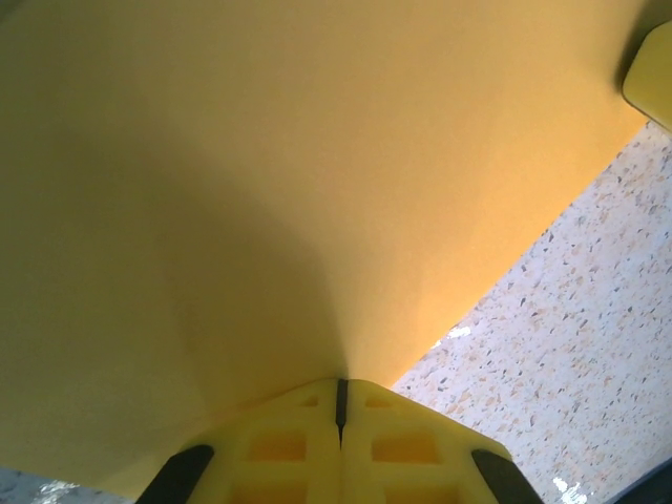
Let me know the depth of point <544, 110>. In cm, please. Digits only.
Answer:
8.6
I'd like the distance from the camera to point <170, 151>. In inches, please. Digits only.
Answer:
2.3
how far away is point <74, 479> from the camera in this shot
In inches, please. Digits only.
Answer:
2.9
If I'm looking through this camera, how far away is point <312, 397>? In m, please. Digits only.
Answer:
0.081
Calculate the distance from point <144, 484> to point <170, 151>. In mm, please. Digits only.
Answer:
66
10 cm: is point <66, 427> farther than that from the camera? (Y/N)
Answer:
N
